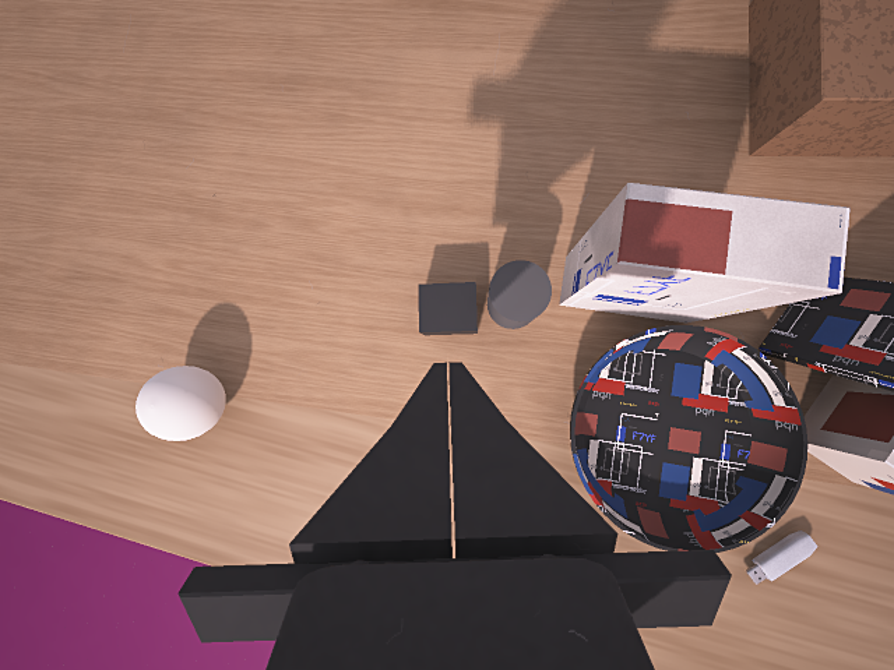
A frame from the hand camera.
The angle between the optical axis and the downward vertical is 6 degrees.
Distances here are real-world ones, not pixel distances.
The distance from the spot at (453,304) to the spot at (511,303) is 3.7 cm.
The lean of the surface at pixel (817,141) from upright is 0 degrees.
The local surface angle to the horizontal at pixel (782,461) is 70 degrees.
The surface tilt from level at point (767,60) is 90 degrees.
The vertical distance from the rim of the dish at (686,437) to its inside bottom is 2.1 cm.
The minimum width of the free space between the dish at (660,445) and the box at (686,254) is 0.5 cm.
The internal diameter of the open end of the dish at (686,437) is 11.1 cm.
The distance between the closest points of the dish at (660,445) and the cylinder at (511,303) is 3.9 cm.
